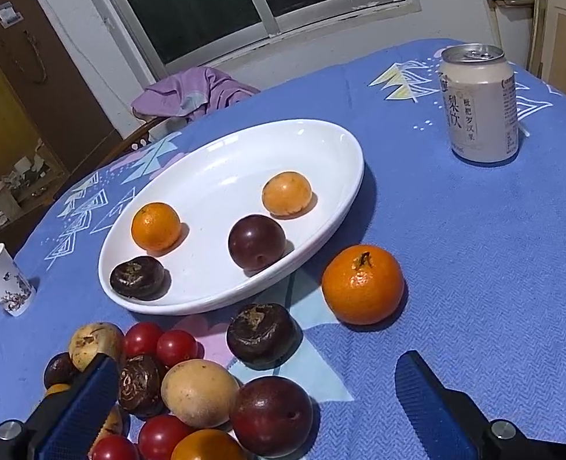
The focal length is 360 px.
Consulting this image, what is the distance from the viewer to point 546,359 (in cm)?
13.3

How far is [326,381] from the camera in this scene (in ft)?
0.58

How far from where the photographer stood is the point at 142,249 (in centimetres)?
33.3

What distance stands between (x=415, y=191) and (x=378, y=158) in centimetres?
6.6

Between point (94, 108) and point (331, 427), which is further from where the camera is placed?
point (94, 108)

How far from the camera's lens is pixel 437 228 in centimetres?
23.1

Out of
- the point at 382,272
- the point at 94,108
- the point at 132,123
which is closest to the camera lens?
the point at 382,272

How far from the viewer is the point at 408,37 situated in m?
1.17

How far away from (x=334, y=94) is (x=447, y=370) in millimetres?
412

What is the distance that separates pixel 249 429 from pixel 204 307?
8.8 centimetres

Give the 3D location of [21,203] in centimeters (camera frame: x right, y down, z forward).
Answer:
(-107.9, -13.3, 119.1)

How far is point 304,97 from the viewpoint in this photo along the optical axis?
0.50 meters

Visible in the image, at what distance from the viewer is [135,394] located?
184 mm

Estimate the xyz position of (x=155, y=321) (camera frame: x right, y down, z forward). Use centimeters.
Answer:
(-10.0, 7.1, 26.1)

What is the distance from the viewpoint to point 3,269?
13.62 inches

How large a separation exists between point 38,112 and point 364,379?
1342 millimetres

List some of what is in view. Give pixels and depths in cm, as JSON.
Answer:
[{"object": "drink can", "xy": [480, 111], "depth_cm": 23.0}, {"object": "lone mandarin", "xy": [364, 285], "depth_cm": 17.8}]

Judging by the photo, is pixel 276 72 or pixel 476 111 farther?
pixel 276 72
